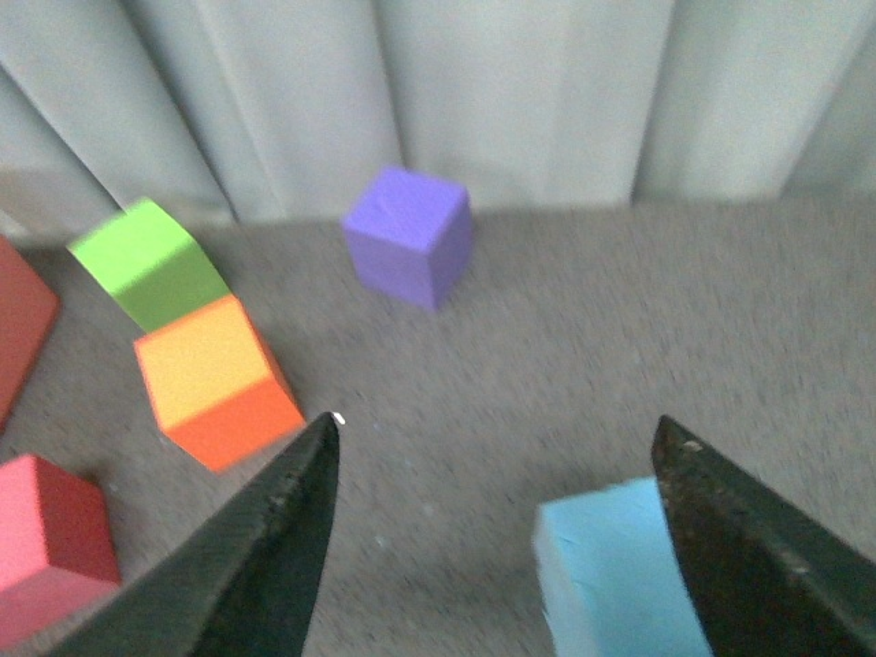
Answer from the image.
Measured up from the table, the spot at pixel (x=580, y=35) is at 14.3 centimeters.
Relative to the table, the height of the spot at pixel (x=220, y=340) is 6.4 centimeters.
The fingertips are 20.4 centimeters off the table.
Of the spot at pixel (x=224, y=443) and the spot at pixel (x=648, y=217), the spot at pixel (x=224, y=443) is higher.
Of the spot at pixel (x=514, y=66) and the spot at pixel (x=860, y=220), the spot at pixel (x=860, y=220) is lower.
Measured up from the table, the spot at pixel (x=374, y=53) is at 13.7 centimeters.
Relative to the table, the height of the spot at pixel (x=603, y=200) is 2.0 centimeters.
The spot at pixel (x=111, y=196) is 2.7 centimeters above the table.
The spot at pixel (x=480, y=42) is 13.4 centimeters above the table.
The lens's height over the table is 29.9 centimeters.
